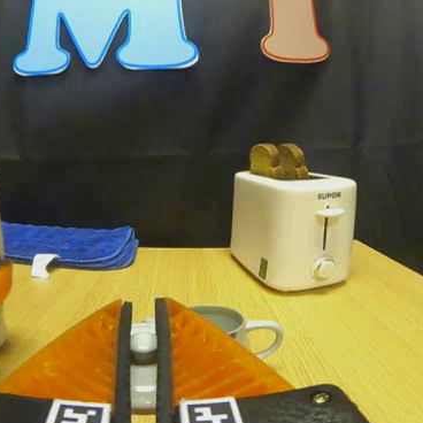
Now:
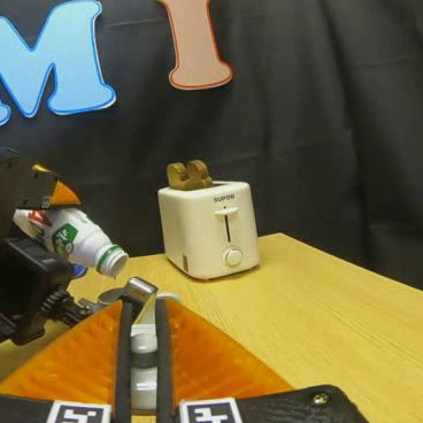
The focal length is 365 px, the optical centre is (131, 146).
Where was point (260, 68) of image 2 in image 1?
[359, 51]
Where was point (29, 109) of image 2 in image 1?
[93, 59]
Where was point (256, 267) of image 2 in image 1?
[343, 282]
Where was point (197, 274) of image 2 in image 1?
[276, 283]
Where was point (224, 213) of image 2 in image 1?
[326, 214]
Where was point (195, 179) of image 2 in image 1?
[288, 167]
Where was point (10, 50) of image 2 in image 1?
out of view
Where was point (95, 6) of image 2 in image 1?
out of view
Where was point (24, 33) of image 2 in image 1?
out of view
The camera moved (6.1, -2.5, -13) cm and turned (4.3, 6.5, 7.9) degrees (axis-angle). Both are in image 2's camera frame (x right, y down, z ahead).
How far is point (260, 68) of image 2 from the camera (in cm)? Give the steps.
Same point in image 1: (359, 51)
Lens distortion: too large to triangulate
Estimated depth ≈ 84.4 cm
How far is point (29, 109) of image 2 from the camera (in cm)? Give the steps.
Same point in image 1: (93, 59)
Lens distortion: too large to triangulate
Estimated depth ≈ 80.2 cm
